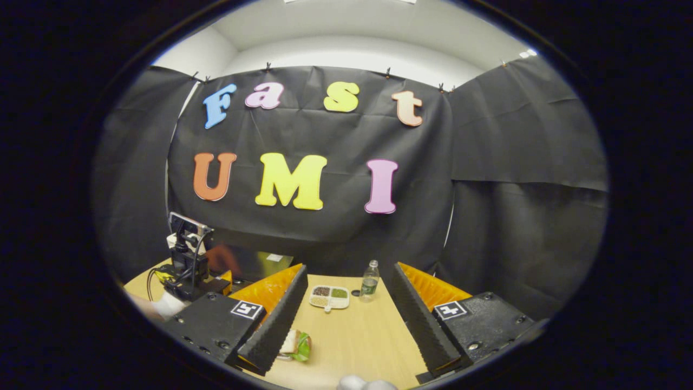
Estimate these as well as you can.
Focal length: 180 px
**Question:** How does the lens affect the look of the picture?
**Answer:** It is a wide fisheye view with curved lines and dark edges around it.

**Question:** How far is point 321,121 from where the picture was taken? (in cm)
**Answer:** 77.8

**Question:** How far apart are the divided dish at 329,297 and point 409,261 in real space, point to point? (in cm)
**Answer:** 49.8

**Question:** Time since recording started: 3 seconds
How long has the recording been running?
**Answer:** 3 seconds

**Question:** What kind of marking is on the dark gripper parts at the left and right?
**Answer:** Each side has a square black-and-white marker on it.

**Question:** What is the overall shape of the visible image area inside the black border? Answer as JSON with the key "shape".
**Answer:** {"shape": "rounded"}

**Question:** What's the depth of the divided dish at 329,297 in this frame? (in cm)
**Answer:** 56.0

